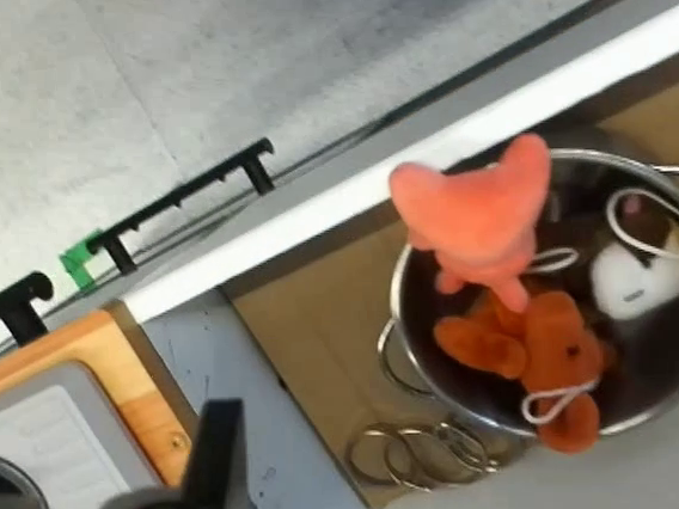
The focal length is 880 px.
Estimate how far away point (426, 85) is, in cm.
83.7
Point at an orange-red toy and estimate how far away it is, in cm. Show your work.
Location: (537, 345)
Edge pixels: (481, 299), (596, 406)
Apparent size = √((596 − 481)² + (406 − 299)²) = 157 px
Physical size ≈ 6.4 cm
Distance from the camera = focal length × physical size / apparent size = 880 × 6.4 / 157 = 35.9 cm
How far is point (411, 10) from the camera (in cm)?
81.5
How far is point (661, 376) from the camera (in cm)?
34.5
